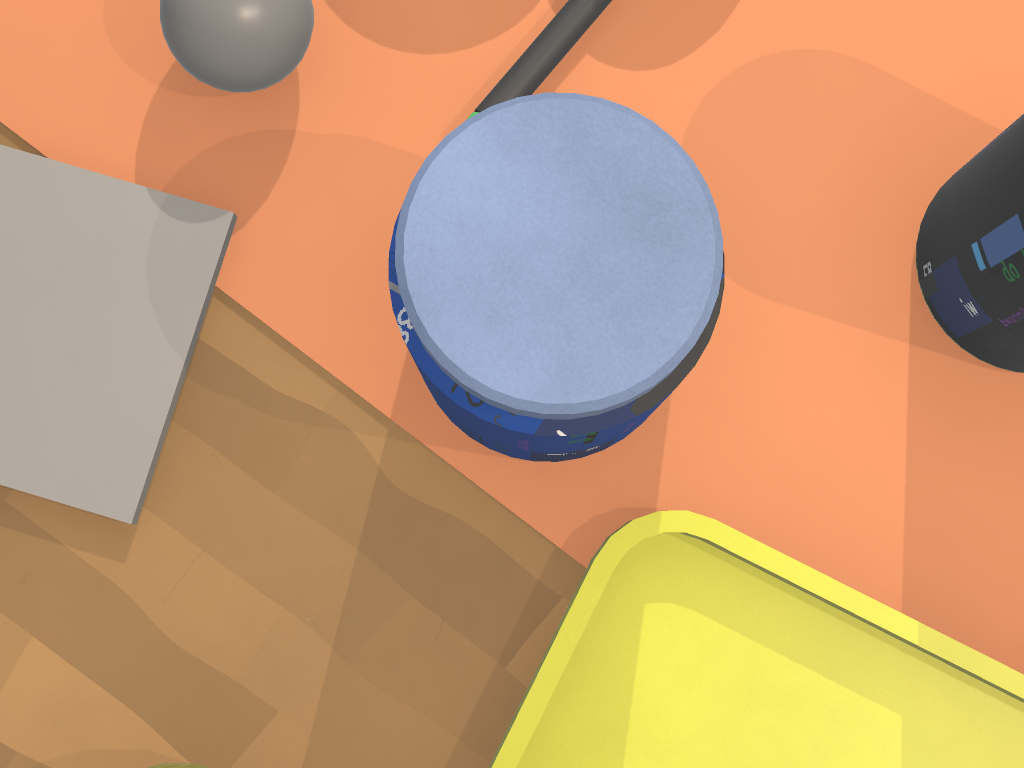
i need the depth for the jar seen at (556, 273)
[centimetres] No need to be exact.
29 cm
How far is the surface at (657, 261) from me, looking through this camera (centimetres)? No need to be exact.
29 cm
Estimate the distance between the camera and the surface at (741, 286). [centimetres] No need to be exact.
40 cm
